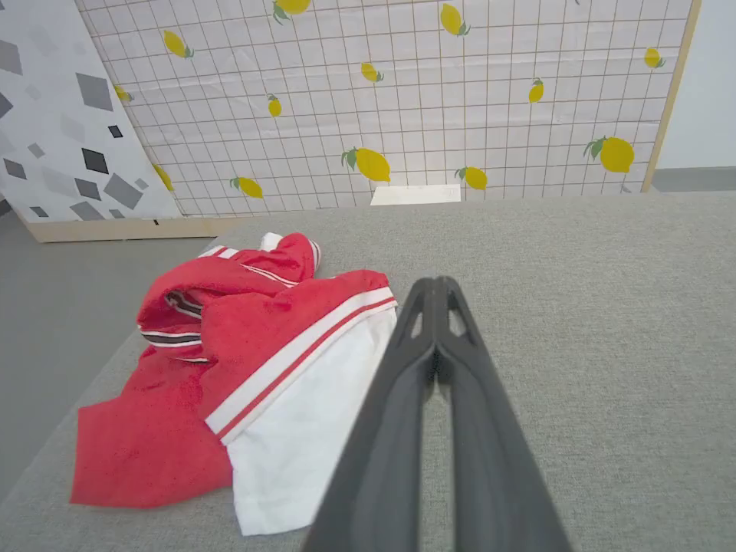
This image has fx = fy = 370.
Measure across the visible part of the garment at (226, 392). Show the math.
Real span ≈ 19.8 cm
Edges: (181, 499), (293, 234)
Apparent span = √((293 - 181)² + (499 - 234)²) = 288 px
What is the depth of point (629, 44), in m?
0.740
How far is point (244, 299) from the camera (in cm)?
21.3
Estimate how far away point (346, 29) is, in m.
0.749
